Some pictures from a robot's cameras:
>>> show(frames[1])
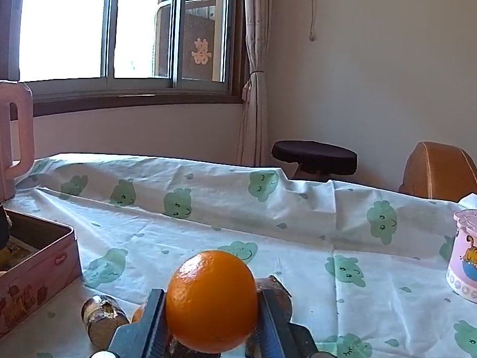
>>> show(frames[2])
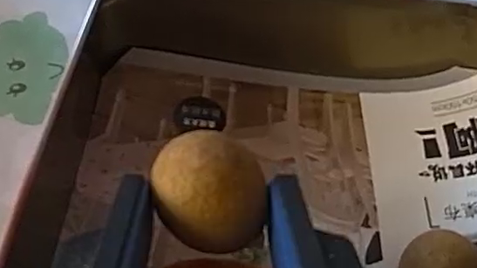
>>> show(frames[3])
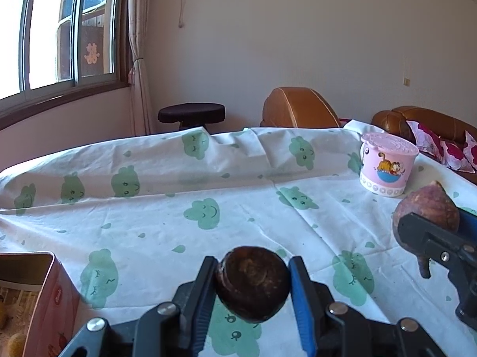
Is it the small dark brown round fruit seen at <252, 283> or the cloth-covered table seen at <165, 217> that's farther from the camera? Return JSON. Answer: {"answer": "cloth-covered table"}
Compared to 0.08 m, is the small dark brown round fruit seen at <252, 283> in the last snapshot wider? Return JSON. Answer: {"answer": false}
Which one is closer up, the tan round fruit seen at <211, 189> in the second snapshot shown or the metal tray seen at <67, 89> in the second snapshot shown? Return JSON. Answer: {"answer": "tan round fruit"}
